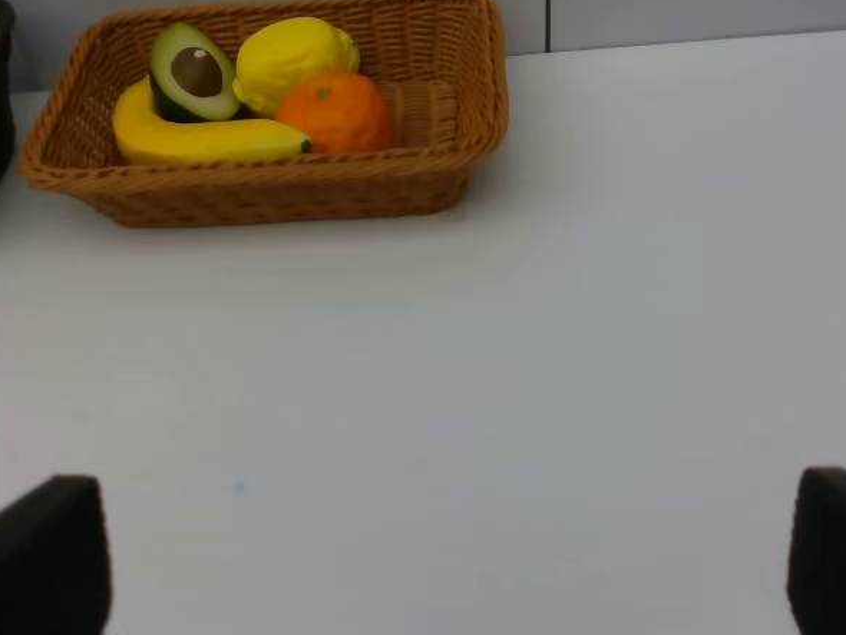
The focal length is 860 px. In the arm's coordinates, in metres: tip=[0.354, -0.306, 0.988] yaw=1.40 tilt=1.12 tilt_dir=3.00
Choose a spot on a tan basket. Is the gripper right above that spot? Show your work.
Tan basket: pixel (257, 191)
Spot straight below the gripper: below the picture
Offset right in the picture ≈ -0.123 m
Offset up in the picture ≈ 0.342 m
Picture right, in the arm's axes = (cos(yaw), sin(yaw)) = (cos(1.40), sin(1.40)) = (0.170, 0.985)
Picture up, in the arm's axes = (-sin(yaw), cos(yaw)) = (-0.985, 0.170)
Move = offset right · picture right + offset up · picture up = -0.123 · (0.170, 0.985) + 0.342 · (-0.985, 0.170) = (-0.358, -0.063) m
Goal = tip + move = (0.354, -0.306) + (-0.358, -0.063) = (-0.004, -0.369) m
Distance to move = √((-0.358)² + (-0.063)²) = 0.364 m
Lined up (within 0.02 m)? 0.364 ≥ 0.02, so no
